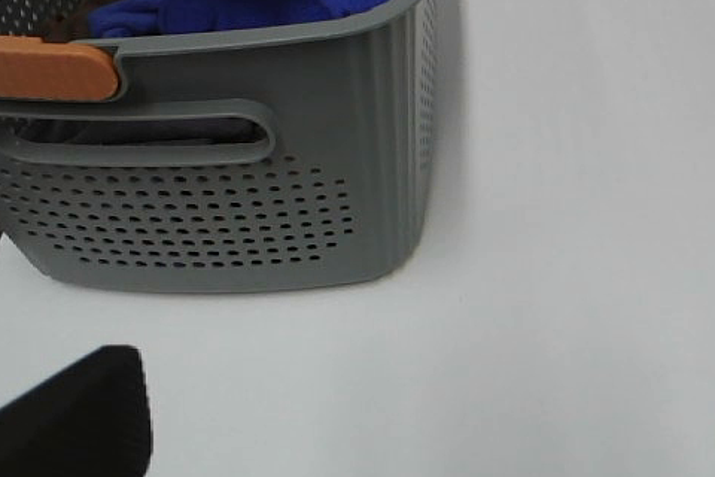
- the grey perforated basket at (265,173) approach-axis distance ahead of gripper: 22.1 centimeters
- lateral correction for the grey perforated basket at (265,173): left 7.8 centimeters
